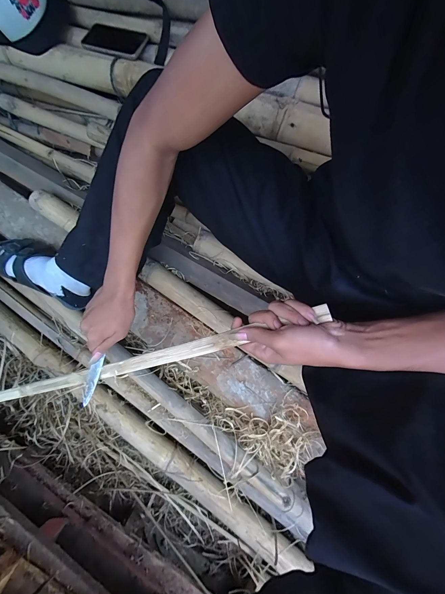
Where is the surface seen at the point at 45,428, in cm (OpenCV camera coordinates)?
(-48.9, 35.9, 67.7)

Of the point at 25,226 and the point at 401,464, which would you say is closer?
the point at 401,464

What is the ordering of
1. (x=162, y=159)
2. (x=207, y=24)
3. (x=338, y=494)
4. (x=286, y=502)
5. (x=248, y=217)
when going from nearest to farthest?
(x=207, y=24), (x=338, y=494), (x=162, y=159), (x=248, y=217), (x=286, y=502)

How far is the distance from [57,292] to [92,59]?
1.907 feet

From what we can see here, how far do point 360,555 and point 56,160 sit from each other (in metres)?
0.924

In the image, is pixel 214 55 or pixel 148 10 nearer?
pixel 214 55

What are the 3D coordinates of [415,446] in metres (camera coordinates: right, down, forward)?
(0.155, 0.121, 0.226)

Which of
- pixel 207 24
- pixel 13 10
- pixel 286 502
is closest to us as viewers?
pixel 207 24

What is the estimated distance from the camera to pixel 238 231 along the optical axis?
477 millimetres

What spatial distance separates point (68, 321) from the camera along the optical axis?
0.597 meters

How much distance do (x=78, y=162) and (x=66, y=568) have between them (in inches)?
34.28

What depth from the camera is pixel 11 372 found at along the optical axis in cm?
70.4

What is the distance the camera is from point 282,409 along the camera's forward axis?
0.569 meters

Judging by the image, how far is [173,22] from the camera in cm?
55.8

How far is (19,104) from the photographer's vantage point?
63.1 cm

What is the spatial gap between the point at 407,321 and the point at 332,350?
0.101m

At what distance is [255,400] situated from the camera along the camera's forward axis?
57.9 cm

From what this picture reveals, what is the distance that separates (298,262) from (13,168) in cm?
70.0

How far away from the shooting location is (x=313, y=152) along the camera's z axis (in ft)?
1.973

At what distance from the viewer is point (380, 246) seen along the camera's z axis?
0.884ft

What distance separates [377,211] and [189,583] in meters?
0.808

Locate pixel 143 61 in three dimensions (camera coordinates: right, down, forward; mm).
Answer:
(-195, -565, 595)

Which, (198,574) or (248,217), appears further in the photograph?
(198,574)
